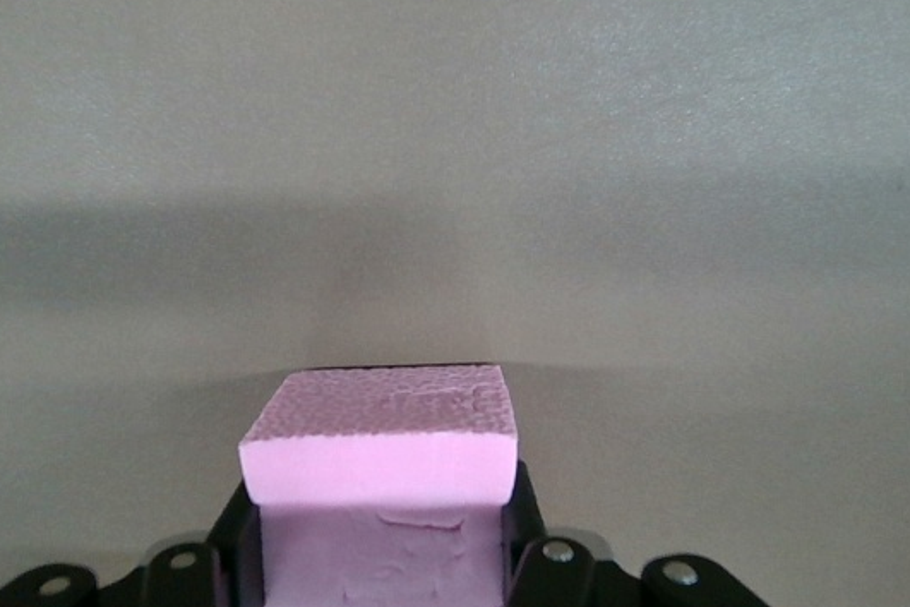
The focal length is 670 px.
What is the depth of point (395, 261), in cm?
19.2
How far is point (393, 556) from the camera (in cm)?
13.3
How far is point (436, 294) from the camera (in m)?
0.19
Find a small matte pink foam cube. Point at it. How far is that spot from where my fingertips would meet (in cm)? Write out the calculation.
Where the fingertips would meet: at (387, 493), depth: about 16.4 cm
Small matte pink foam cube: at (413, 436), depth: about 13.3 cm
Forward = object depth - fingertip depth = 13.3 - 16.4 = -3.1 cm
Right of the fingertips: about 0.7 cm
Down from the fingertips: about -2.3 cm
Distance = sqrt(forward^2 + right^2 + down^2) = sqrt((-3.1)^2 + 0.7^2 + (-2.3)^2) = 3.9 cm
